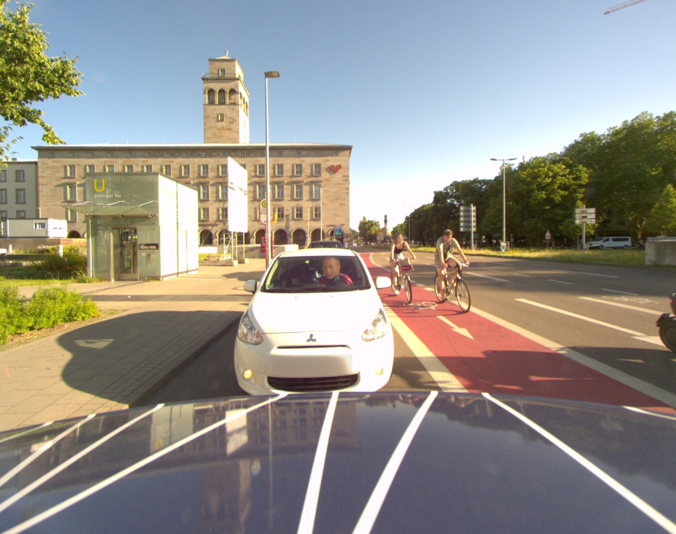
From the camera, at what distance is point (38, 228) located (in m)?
43.6

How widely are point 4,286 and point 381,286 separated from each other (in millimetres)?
13589

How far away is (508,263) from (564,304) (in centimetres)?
1198

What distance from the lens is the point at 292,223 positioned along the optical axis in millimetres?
55422

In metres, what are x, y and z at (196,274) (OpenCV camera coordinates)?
(-7.03, 0.34, 14.34)

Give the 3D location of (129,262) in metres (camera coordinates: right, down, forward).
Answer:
(-9.22, -0.22, 12.75)

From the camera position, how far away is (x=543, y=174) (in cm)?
5006

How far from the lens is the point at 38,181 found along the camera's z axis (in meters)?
57.0

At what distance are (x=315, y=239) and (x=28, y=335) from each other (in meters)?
54.8

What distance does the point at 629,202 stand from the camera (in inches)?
2357

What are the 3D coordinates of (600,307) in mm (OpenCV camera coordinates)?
(6038, 908, 6866)

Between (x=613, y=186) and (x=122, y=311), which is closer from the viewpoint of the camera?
(x=122, y=311)

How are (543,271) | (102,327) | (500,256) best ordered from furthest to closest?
(500,256) → (543,271) → (102,327)

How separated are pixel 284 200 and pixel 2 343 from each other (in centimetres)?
5273

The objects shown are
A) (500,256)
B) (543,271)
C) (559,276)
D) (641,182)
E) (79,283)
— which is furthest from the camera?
(641,182)

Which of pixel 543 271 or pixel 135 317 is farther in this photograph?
pixel 543 271

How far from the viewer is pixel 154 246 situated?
11.2 meters

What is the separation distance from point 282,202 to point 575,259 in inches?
1840

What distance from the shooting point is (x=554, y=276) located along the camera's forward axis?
40.1ft

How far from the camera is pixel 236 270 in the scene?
17.2 meters

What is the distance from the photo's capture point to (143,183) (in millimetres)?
10962

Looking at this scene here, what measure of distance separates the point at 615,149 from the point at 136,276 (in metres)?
79.0

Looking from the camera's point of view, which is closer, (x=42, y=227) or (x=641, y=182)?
(x=42, y=227)
